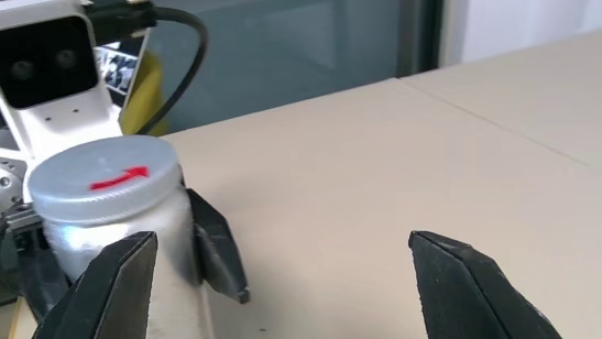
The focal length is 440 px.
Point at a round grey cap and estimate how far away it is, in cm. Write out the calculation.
Location: (102, 181)
Opposite edges: (32, 199), (177, 162)
Span in the image = sqrt((177 - 32)**2 + (199 - 162)**2) = 150 px
True span ~ 4.9 cm
Distance from the camera = focal length * true span / span in the image = 440 * 4.9 / 150 = 14.4 cm
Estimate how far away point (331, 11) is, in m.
1.319
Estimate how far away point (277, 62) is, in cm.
131.9
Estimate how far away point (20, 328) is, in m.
0.368
